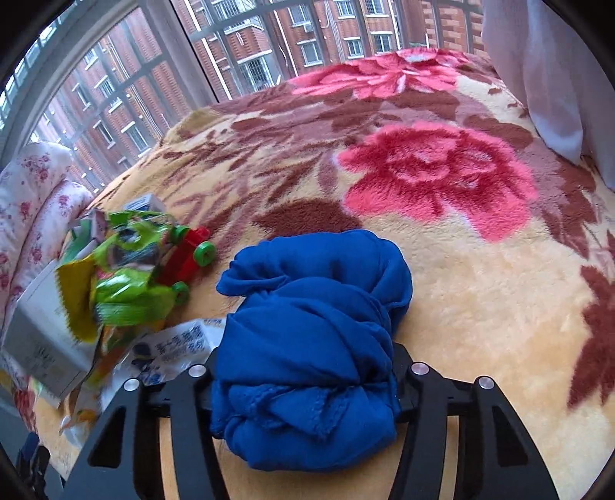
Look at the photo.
> what depth is the crumpled blue cloth near [315, 339] at
The depth is 7.1 cm.
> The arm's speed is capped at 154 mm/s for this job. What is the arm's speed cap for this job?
The arm's speed is capped at 154 mm/s.
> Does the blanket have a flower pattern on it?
Yes, it does.
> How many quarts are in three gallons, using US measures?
12 quarts
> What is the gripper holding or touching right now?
It is holding a bunched-up blue cloth between its black jaws.
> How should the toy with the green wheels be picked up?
Grip it gently by its body rather than its wheels, so it doesn't roll away or break.
